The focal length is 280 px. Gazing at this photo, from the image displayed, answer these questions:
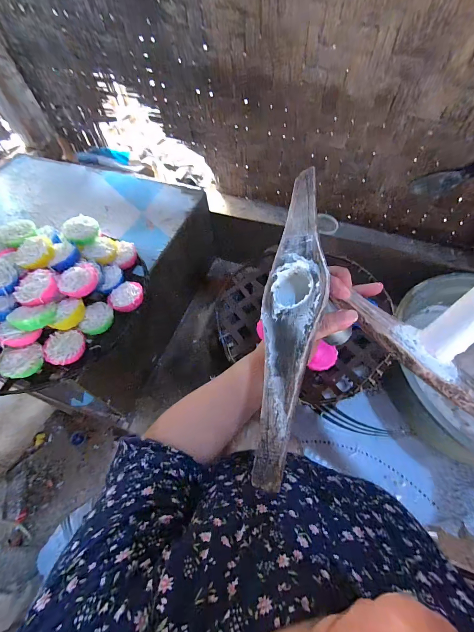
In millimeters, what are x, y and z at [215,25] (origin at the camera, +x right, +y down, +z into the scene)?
(-43, -609, 579)

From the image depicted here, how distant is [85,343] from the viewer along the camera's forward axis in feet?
1.552

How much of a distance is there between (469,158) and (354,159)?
0.778 feet

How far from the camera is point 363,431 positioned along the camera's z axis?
2.032 feet

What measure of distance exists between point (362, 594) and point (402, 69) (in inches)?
29.84

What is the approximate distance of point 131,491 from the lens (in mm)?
260

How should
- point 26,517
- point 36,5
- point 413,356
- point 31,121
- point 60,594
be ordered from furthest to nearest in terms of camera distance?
point 26,517 > point 31,121 > point 36,5 > point 413,356 > point 60,594

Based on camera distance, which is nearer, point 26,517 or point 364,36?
point 364,36

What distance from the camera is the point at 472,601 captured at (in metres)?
0.222

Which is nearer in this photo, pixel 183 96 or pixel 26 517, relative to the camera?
pixel 183 96

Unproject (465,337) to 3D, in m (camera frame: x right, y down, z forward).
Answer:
(0.188, 0.017, 0.226)

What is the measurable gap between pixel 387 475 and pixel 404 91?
767mm

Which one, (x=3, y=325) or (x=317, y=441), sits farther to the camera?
(x=317, y=441)

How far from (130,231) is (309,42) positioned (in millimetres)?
520

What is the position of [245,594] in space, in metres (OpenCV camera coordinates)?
(0.006, 0.179, 0.187)

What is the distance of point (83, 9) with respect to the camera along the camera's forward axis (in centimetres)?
67.9

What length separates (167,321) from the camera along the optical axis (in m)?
0.758

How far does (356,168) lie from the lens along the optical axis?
0.700 m

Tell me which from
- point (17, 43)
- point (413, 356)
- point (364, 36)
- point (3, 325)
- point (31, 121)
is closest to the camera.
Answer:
point (413, 356)

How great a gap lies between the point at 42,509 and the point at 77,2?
174.0 centimetres

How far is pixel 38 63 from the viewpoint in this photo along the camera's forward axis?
0.833 m

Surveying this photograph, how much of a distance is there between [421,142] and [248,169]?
1.459ft

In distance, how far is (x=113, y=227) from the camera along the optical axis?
0.643 metres
